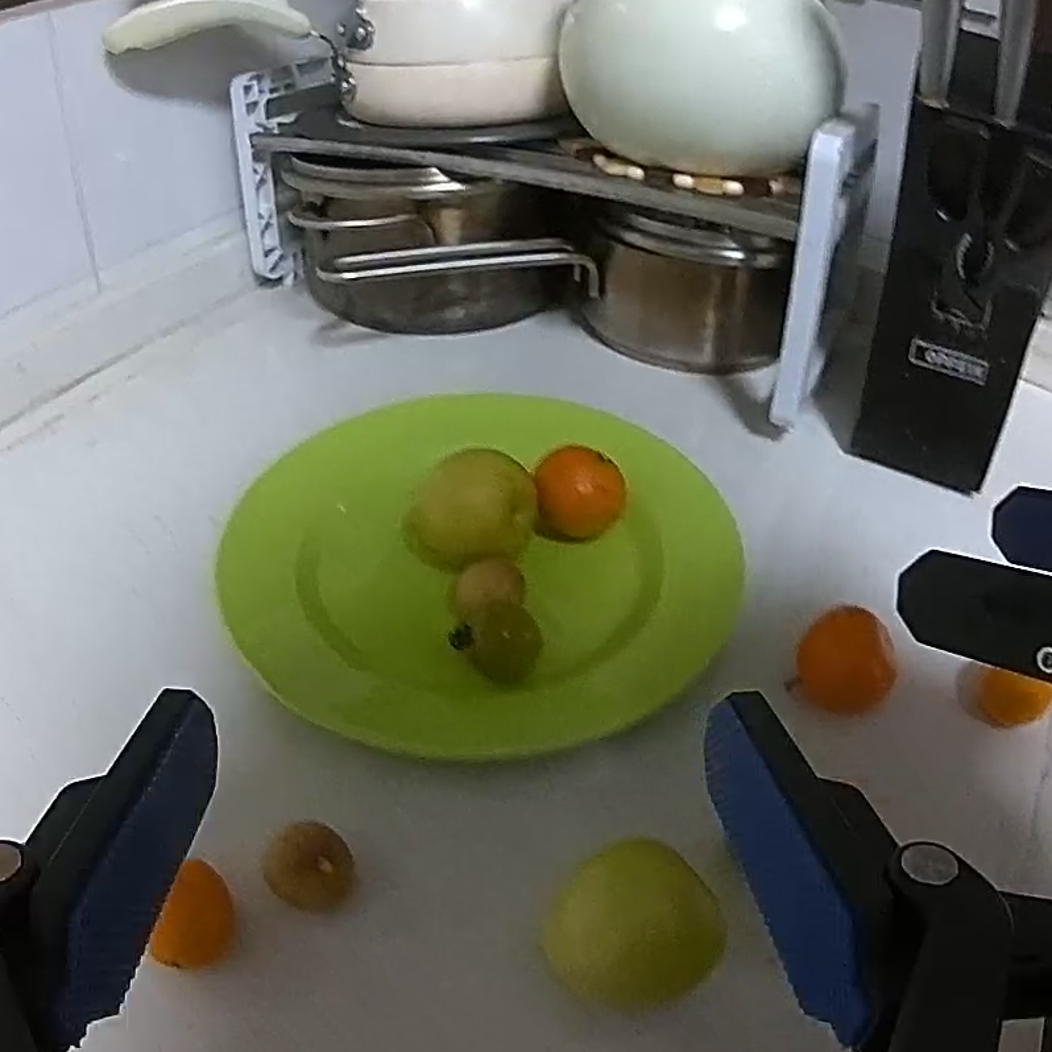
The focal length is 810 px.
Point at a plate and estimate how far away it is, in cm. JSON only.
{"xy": [286, 638], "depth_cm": 30.1}
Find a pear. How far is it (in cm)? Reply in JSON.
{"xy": [636, 922], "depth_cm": 18.1}
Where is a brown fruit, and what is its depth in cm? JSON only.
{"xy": [309, 865], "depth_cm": 21.8}
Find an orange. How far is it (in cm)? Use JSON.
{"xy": [194, 915], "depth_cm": 20.1}
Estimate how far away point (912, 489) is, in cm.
38.3
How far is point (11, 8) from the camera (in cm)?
37.6
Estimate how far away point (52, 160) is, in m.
0.437
